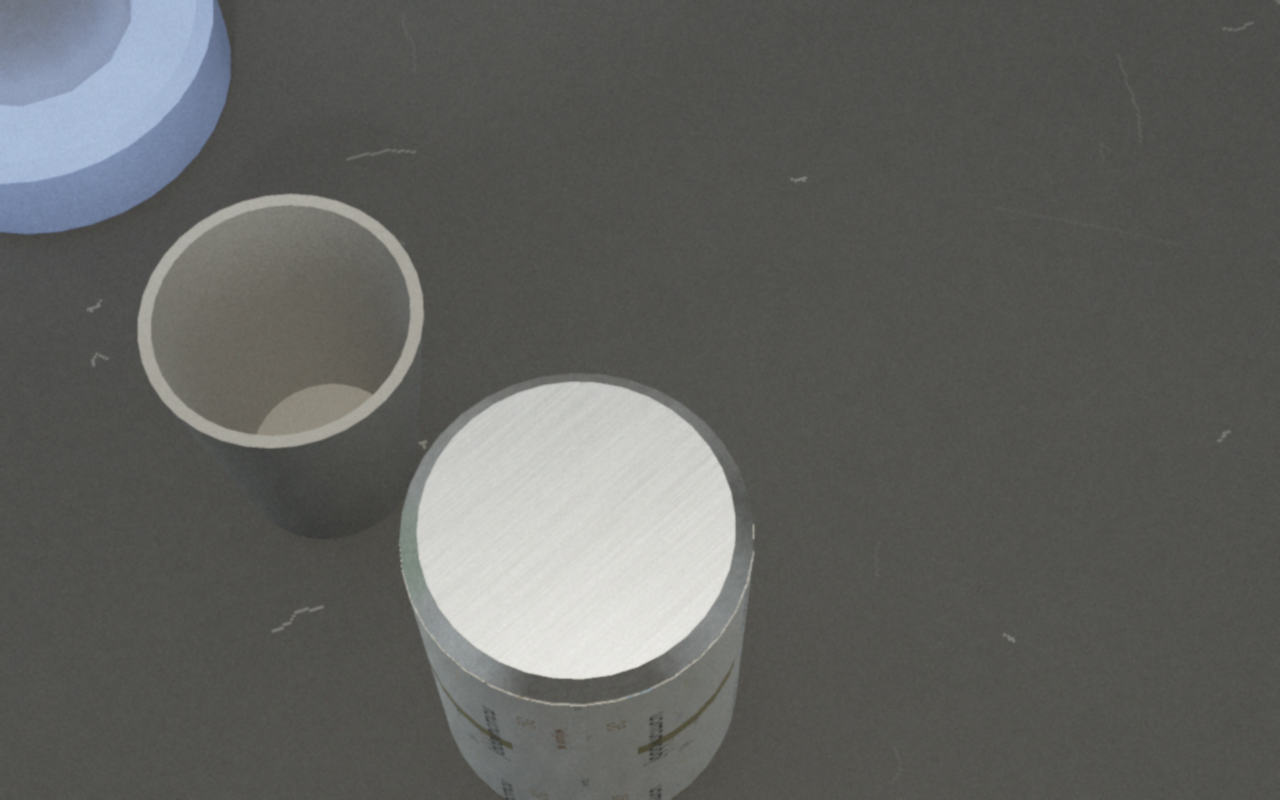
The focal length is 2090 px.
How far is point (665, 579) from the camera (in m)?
0.427
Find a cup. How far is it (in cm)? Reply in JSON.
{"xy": [293, 357], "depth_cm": 55.0}
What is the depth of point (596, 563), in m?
0.428
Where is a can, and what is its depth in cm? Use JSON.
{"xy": [581, 587], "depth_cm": 42.6}
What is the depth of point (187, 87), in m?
0.572
